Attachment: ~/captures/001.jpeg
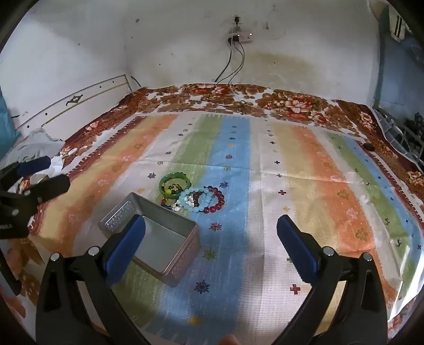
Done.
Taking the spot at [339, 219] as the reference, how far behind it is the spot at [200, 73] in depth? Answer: 31.2 inches
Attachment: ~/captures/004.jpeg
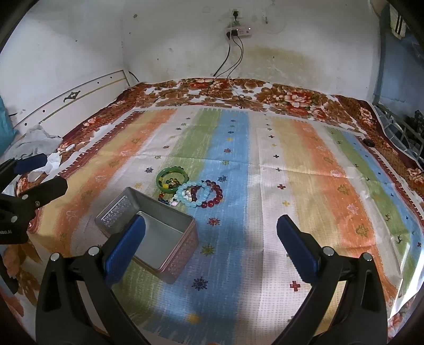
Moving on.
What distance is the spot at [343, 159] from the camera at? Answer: 17.2 inches
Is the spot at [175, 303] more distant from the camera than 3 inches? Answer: yes
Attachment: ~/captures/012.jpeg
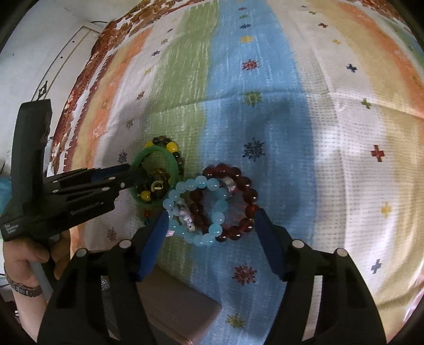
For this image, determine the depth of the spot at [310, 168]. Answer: 4.9 inches
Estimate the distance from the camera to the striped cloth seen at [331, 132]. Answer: 4.8 inches
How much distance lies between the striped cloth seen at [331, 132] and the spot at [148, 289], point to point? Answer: 9.0 inches
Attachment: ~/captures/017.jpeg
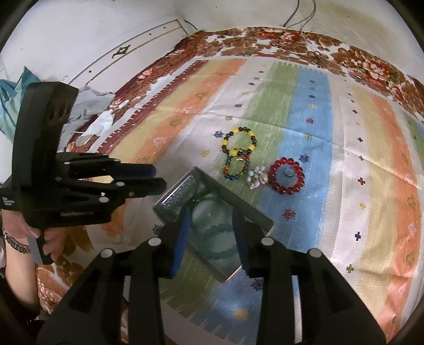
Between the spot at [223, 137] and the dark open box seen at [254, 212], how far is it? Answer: 8.1 inches
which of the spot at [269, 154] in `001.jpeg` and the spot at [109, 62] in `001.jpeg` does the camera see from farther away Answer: the spot at [109, 62] in `001.jpeg`
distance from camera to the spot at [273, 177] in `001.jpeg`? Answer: 15.8 inches
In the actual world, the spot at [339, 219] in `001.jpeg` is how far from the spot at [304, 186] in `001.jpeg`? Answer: 5.0 inches
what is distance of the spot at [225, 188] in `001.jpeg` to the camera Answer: 14.6 inches
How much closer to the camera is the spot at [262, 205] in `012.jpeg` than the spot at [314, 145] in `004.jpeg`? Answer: 14.2 inches
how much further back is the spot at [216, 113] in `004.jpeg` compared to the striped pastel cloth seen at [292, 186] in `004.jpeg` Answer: 13.0 inches
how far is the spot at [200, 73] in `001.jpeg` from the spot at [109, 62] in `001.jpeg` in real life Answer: 30.7 inches
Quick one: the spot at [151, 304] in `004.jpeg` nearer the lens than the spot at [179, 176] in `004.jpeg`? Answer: yes
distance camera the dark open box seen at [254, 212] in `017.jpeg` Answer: 7.4 inches
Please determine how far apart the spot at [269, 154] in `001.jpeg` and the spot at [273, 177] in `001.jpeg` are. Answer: 4.3 inches
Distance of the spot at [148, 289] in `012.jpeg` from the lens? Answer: 4.5 inches
